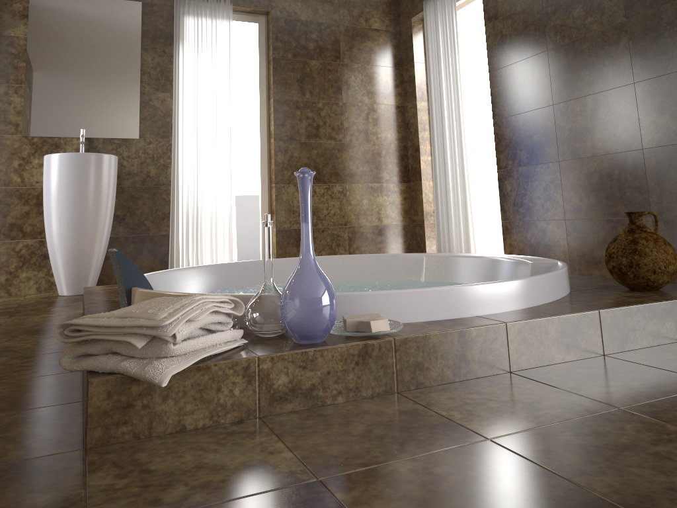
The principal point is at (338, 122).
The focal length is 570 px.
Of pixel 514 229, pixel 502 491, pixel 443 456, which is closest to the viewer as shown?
pixel 502 491

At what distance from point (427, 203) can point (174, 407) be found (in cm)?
397

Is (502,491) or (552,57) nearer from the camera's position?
(502,491)

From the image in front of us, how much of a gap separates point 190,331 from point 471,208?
3387mm

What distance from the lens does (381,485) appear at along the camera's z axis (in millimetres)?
873

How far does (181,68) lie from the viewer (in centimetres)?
446

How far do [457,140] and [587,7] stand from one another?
4.73 ft

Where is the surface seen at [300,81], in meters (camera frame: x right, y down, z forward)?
(-0.32, -0.35, 4.88)

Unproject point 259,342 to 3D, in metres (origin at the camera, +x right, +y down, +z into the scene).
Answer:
(-0.19, 0.52, 1.36)

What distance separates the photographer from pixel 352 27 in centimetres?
519

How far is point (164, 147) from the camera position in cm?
433

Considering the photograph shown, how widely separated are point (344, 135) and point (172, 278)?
255 cm

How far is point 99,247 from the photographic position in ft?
12.2

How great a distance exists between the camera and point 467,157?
4345 millimetres

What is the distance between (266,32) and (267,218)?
3.65m

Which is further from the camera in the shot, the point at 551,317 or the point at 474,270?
the point at 474,270

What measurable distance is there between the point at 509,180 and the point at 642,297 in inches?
84.1

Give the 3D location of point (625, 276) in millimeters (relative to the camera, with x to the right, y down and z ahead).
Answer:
(983, 528, 1956)

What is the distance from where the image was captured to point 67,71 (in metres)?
4.14

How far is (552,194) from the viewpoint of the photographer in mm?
3583

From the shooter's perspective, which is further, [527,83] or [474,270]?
[527,83]

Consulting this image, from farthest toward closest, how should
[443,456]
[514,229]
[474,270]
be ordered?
[514,229] > [474,270] > [443,456]

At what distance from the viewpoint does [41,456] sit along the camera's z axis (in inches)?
41.0
